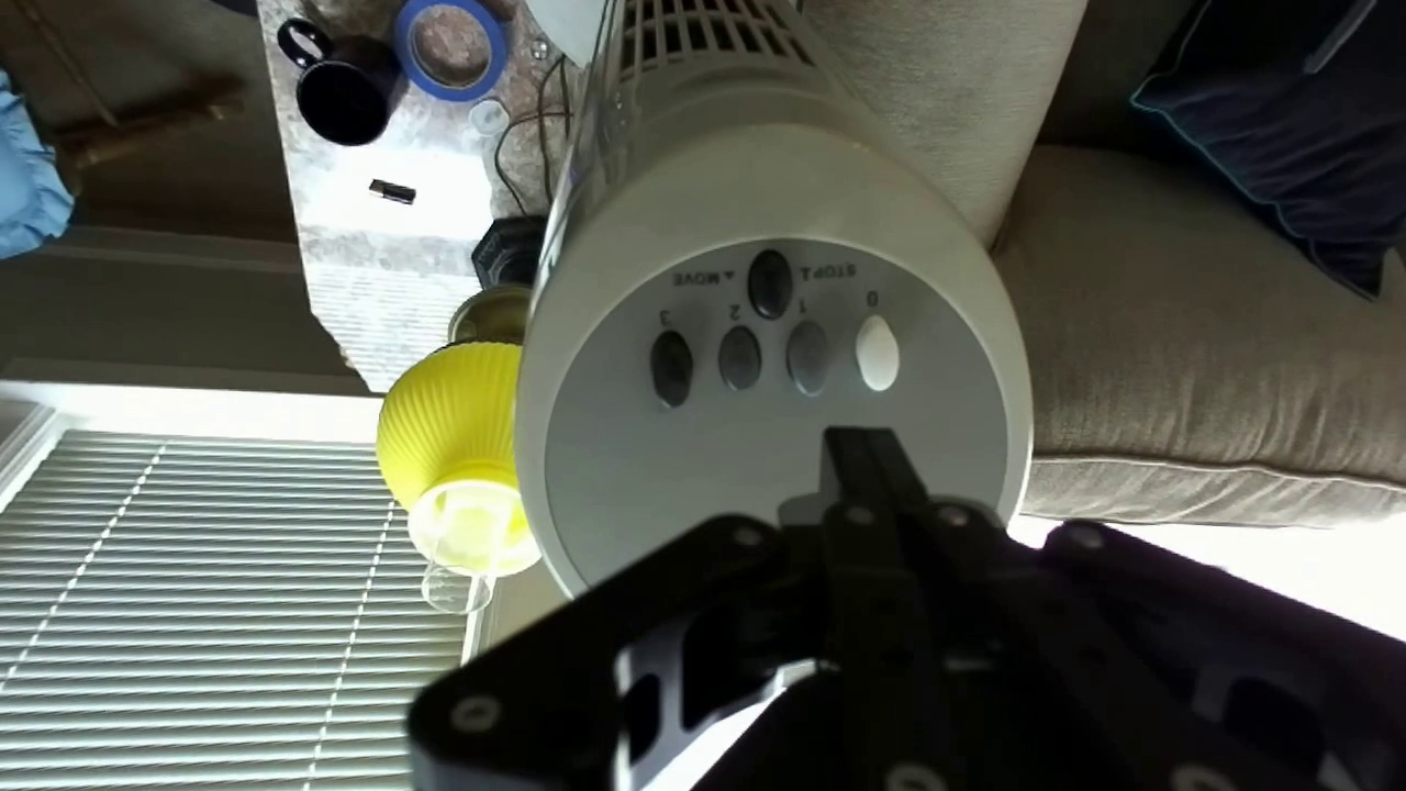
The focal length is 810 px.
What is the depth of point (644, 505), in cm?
21.8
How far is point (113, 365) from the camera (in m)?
1.116
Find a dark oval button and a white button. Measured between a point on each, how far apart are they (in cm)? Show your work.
Dark oval button: at (769, 276), depth ≈ 19.7 cm
White button: at (876, 344), depth ≈ 20.2 cm
Offset across the image ≈ 3.2 cm
Depth offset = 20.2 - 19.7 = 0.5 cm
Total distance = √(offset across the image² + depth offset²) = √(3.2² + 0.5²) = 3.2 cm
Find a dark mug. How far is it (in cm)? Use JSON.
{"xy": [354, 78], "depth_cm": 76.2}
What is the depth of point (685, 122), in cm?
20.2
